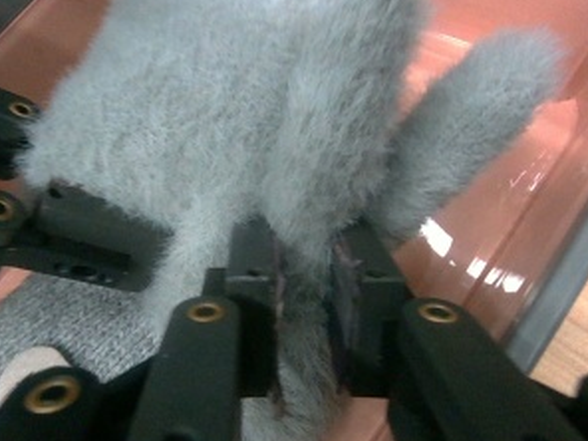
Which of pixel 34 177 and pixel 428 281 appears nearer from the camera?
pixel 34 177

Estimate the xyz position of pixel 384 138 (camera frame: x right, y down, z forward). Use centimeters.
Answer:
(1.9, -1.8, 9.5)

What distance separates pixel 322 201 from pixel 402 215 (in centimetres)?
1.9

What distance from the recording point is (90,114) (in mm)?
85

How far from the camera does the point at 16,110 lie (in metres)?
0.101

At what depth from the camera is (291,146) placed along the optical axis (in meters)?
0.090

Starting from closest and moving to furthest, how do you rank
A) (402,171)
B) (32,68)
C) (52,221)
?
1. (52,221)
2. (402,171)
3. (32,68)

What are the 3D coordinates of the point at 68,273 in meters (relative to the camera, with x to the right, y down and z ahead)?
(-0.045, 0.010, 0.082)

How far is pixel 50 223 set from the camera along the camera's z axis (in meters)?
0.075

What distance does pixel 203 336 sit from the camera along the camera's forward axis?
2.39 inches

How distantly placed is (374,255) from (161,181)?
0.151ft

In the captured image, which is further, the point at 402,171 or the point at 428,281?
the point at 428,281

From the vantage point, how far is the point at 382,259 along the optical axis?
3.17 inches

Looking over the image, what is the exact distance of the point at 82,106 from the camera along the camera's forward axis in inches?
3.36

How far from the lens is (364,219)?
0.096 m

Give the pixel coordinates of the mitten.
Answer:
(251, 108)

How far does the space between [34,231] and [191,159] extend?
1.41 inches

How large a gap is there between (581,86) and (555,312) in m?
0.135
